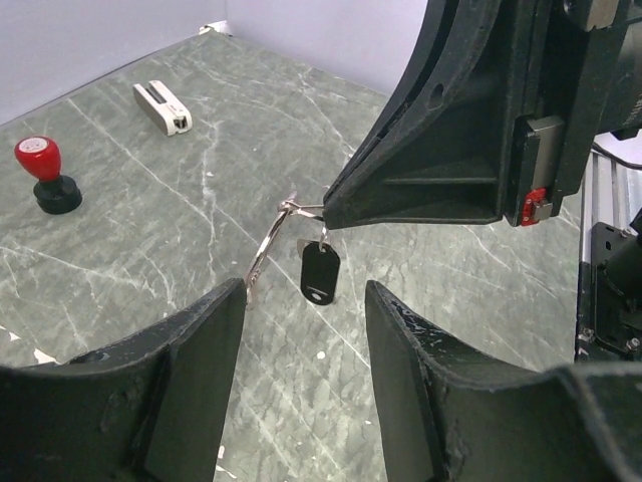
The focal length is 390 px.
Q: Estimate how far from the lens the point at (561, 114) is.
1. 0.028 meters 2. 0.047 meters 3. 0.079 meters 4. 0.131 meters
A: 4
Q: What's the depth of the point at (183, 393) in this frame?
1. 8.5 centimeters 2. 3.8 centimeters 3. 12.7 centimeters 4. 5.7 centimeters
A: 1
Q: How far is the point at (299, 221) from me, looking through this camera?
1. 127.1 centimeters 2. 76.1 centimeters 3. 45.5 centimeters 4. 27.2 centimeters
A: 3
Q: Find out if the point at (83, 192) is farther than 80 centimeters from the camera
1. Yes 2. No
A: 2
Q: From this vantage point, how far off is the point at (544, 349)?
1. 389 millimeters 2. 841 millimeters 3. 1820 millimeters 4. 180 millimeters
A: 1
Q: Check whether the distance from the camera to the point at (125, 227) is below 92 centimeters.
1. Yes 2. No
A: 1
